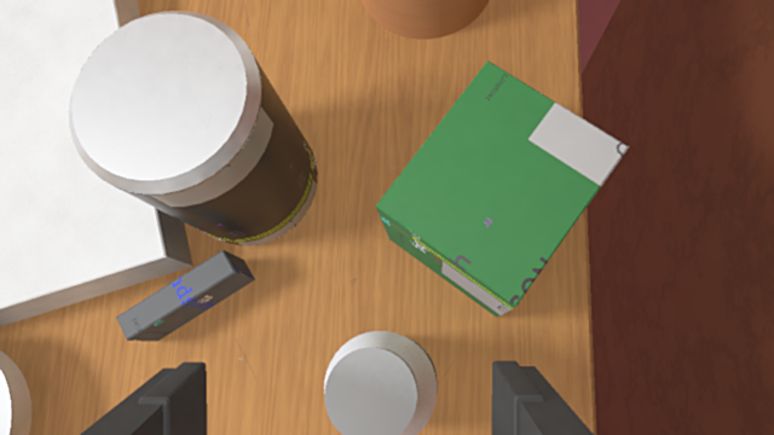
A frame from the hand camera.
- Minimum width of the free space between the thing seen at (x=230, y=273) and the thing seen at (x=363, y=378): 68 mm
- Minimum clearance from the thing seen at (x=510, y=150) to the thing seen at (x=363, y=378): 34 mm
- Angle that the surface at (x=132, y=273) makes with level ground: 89 deg
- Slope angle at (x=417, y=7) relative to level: 90 deg
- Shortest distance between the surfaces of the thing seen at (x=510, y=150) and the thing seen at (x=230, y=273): 75 mm
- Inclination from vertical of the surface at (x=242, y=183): 0 deg
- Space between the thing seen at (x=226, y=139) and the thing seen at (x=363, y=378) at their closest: 72 mm
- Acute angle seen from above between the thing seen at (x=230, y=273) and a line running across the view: 32 deg
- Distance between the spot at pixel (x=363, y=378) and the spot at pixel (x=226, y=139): 95 mm
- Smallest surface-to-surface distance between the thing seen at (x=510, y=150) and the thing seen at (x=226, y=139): 46 mm
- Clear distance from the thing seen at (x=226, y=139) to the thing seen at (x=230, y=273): 7 mm
